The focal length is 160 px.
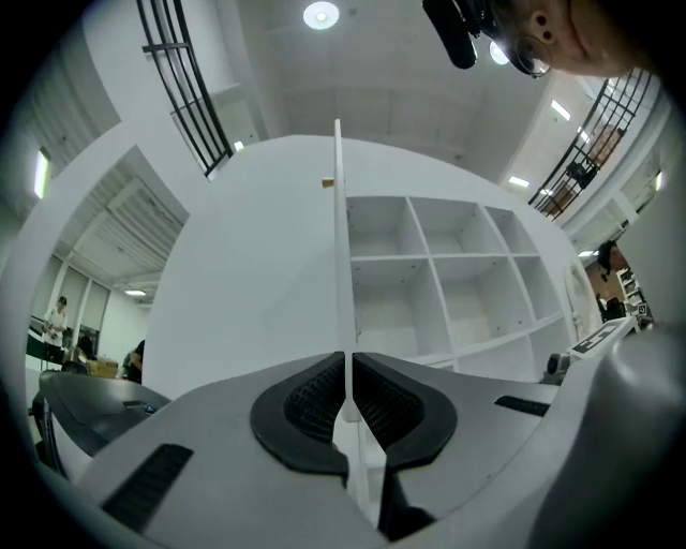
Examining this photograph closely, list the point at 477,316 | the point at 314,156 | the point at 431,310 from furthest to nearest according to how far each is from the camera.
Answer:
1. the point at 314,156
2. the point at 477,316
3. the point at 431,310

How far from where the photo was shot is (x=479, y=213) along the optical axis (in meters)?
0.638

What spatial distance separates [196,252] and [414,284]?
1.291 meters

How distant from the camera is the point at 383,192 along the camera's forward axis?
1.014m

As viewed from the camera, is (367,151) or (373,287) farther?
(367,151)

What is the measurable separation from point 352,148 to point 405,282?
4.864ft

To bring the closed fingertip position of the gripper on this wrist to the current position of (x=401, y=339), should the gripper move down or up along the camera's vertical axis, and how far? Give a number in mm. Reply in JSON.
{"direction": "down", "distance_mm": 211}

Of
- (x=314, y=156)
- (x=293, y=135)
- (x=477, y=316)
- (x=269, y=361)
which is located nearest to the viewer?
(x=269, y=361)

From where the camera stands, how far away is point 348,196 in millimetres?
637

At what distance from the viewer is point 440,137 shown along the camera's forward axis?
3.203 meters

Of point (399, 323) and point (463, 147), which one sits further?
point (463, 147)

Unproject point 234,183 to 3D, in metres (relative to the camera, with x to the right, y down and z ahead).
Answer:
(-1.008, -0.801, 1.168)

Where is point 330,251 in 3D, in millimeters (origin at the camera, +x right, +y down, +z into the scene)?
(-81, -109, 795)

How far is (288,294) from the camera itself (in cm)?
69.5

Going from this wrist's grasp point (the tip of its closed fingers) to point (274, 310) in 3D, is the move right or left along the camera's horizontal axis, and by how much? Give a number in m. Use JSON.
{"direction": "left", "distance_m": 0.322}

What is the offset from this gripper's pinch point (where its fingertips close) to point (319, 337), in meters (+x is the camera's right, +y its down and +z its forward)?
(-0.115, 0.199, 0.500)

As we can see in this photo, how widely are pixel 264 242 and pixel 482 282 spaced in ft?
3.787

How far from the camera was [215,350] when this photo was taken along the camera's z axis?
0.580 meters

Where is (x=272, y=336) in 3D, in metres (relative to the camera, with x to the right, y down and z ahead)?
(-0.307, 0.260, 0.611)

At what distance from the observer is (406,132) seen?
3.203 metres

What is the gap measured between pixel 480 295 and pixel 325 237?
2.790ft

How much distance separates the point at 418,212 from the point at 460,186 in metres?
0.865

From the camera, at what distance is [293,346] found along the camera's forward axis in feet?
1.946

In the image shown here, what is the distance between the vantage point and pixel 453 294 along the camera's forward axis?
684mm

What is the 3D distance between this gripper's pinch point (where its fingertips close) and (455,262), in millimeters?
584

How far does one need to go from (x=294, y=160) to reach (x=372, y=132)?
332.3cm

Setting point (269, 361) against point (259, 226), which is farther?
point (259, 226)
